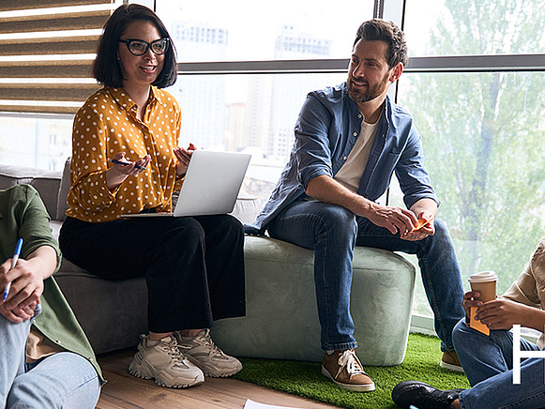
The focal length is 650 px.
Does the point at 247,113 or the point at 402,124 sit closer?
the point at 402,124

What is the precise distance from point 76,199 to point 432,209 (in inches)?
48.6

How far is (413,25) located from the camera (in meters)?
2.97

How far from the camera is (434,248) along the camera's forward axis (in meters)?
2.24

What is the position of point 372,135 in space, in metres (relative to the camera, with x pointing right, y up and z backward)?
(0.38, 0.26, -2.42)

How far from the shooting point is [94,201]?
2.11 m

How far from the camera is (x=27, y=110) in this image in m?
4.14

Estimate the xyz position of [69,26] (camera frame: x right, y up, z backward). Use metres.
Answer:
(-1.19, 1.05, -3.93)

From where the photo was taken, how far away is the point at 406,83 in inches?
117

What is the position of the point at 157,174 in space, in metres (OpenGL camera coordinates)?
(-0.39, 0.10, -2.24)

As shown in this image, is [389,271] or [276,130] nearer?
[389,271]

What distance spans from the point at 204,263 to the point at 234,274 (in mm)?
180

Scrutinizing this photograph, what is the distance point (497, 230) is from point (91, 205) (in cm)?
172

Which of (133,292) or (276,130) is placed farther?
(276,130)

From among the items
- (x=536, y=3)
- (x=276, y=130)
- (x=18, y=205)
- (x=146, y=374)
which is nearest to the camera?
(x=18, y=205)

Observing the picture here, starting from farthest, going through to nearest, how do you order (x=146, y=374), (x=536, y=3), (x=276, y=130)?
(x=276, y=130) > (x=536, y=3) > (x=146, y=374)

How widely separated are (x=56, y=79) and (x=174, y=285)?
2.49m

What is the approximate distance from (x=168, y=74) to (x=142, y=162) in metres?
0.50

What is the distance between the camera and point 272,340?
7.53 feet

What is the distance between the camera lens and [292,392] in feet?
6.57

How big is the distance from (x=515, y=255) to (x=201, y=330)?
1.43 meters

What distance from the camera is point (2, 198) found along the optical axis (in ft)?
5.83

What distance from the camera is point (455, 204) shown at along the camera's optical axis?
2.92m
